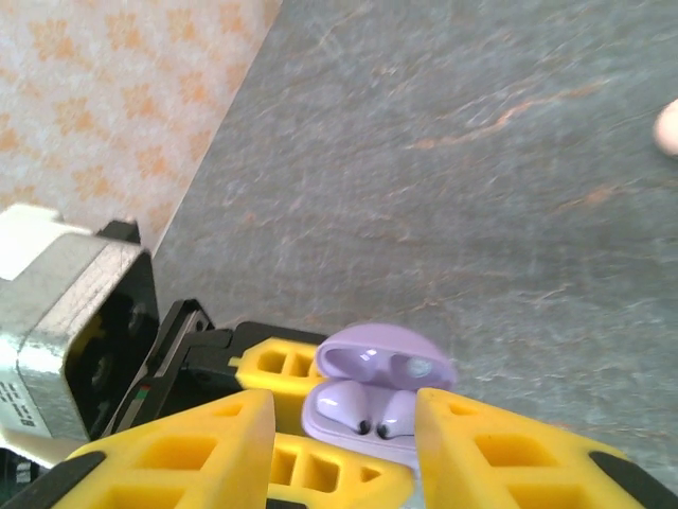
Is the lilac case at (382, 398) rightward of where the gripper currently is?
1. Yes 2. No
1
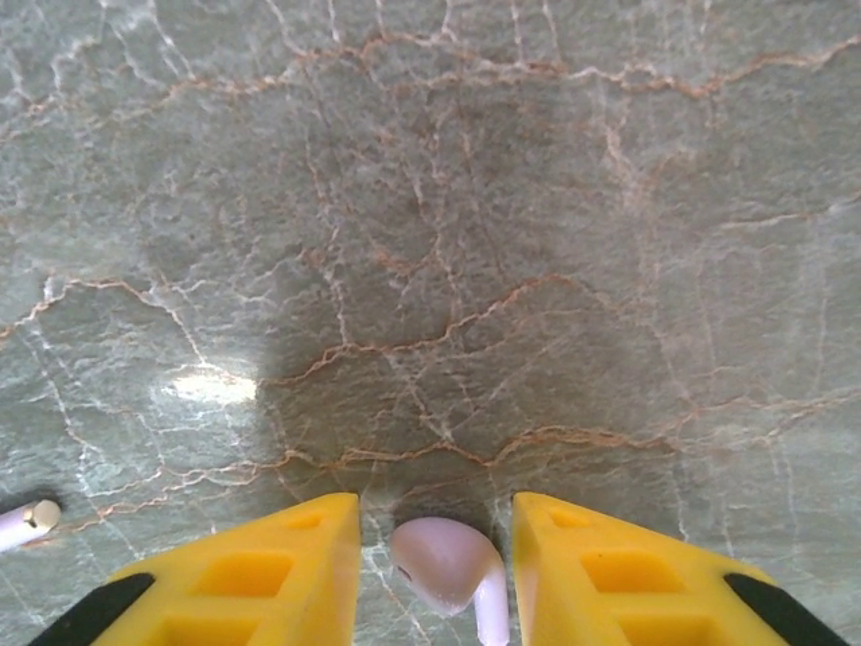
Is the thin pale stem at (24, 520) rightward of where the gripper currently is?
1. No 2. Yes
1
